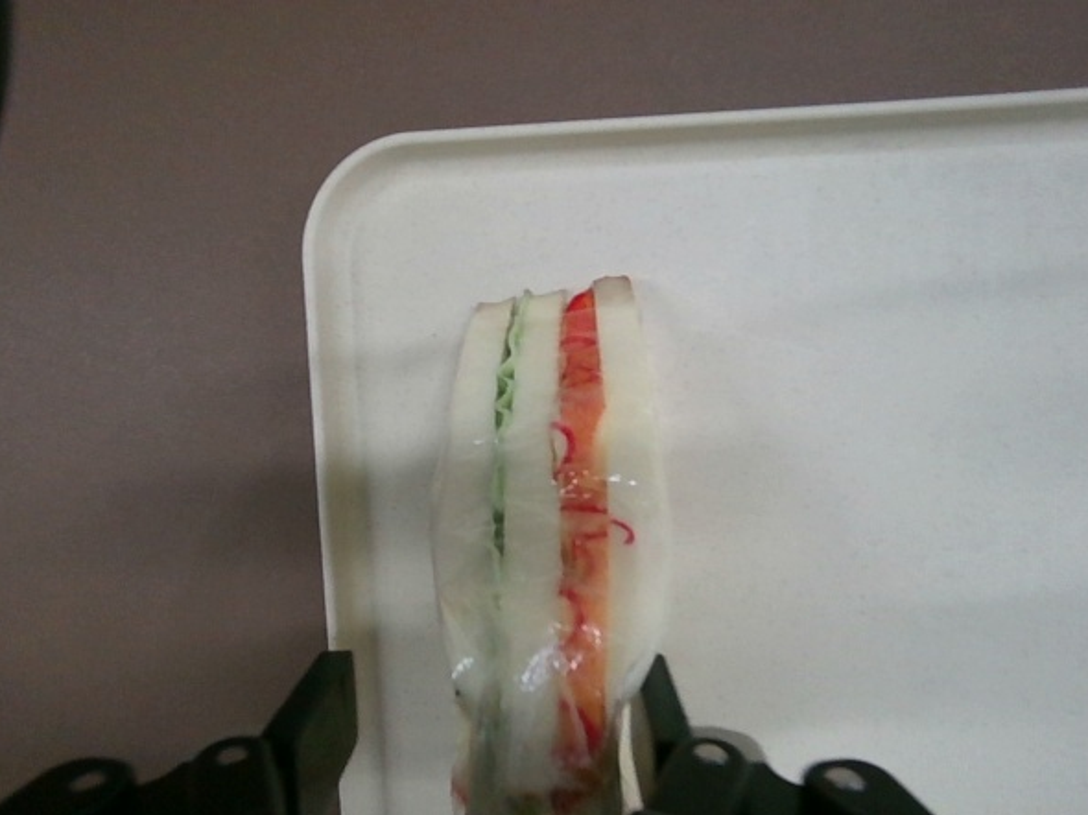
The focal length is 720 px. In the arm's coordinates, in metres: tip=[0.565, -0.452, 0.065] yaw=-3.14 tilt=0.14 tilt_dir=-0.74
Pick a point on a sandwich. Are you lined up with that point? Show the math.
Sandwich: at (565, 515)
Where the gripper would land: (495, 681)
Gap right in the picture ≈ 0.017 m
Gap up in the picture ≈ 0.040 m
Picture right, in the arm's axes = (cos(yaw), sin(yaw)) = (cos(-3.14), sin(-3.14)) = (-1.000, -0.002)
Picture up, in the arm's axes = (-sin(yaw), cos(yaw)) = (0.002, -1.000)
Move = gap right × picture right + gap up × picture up = 0.017 × (-1.000, -0.002) + 0.040 × (0.002, -1.000) = (-0.017, -0.040) m
Target = tip + move = (0.565, -0.452) + (-0.017, -0.040) = (0.548, -0.492) m
Distance to move = √((-0.017)² + (-0.040)²) = 0.043 m
Lined up (within 0.02 m)? 0.043 ≥ 0.02, so no
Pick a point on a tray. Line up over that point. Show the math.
Tray: at (875, 367)
Where the gripper would land: (495, 681)
Gap right in the picture ≈ 0.102 m
Gap up in the picture ≈ 0.073 m
Picture right, in the arm's axes = (cos(yaw), sin(yaw)) = (cos(-3.14), sin(-3.14)) = (-1.000, -0.002)
Picture up, in the arm's axes = (-sin(yaw), cos(yaw)) = (0.002, -1.000)
Move = gap right × picture right + gap up × picture up = 0.102 × (-1.000, -0.002) + 0.073 × (0.002, -1.000) = (-0.102, -0.073) m
Target = tip + move = (0.565, -0.452) + (-0.102, -0.073) = (0.463, -0.525) m
Distance to move = √((-0.102)² + (-0.073)²) = 0.125 m
Already lined up (within 0.02 m)? 0.125 ≥ 0.02, so no
